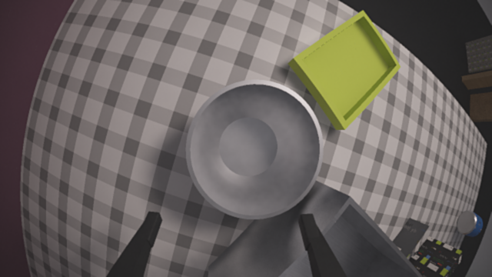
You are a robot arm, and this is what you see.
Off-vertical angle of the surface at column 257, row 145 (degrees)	90 degrees
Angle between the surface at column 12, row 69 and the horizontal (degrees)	90 degrees
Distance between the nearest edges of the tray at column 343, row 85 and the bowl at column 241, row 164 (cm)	5 cm
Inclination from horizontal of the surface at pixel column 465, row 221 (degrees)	90 degrees
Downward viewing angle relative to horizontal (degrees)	82 degrees
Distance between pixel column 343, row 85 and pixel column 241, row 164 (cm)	16 cm
